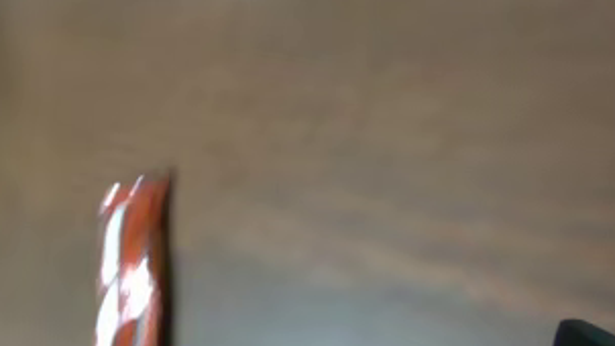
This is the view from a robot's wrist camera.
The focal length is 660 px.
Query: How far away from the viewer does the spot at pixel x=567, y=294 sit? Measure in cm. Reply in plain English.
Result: Looking through the camera, the spot at pixel x=567, y=294 is about 34.9 cm away.
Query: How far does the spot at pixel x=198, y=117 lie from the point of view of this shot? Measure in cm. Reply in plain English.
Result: From where the picture was taken, the spot at pixel x=198, y=117 is about 42.9 cm away.
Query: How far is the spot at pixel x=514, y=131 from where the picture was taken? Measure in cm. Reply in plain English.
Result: Along the camera's viewing axis, the spot at pixel x=514, y=131 is 36.7 cm out.
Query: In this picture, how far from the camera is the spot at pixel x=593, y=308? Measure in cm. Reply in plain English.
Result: The spot at pixel x=593, y=308 lies at roughly 34.5 cm from the camera.
